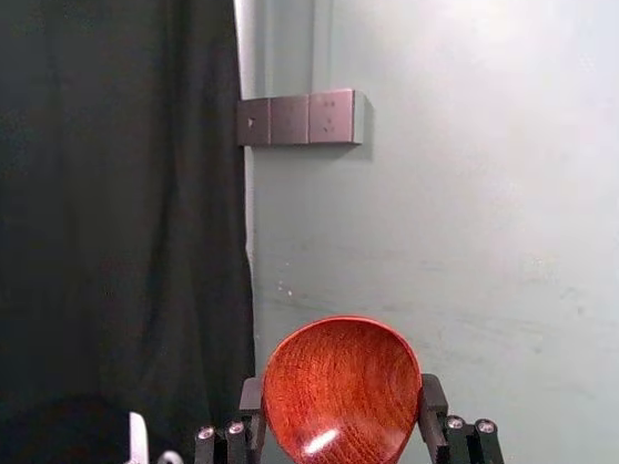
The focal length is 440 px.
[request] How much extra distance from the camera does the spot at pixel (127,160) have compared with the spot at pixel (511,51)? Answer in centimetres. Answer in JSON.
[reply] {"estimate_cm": 16.2}
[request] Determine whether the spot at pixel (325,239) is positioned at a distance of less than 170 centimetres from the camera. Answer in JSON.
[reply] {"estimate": true}
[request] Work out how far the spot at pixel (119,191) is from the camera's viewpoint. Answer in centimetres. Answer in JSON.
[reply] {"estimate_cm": 75.8}
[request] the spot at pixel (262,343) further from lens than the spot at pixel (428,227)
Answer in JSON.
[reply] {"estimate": true}
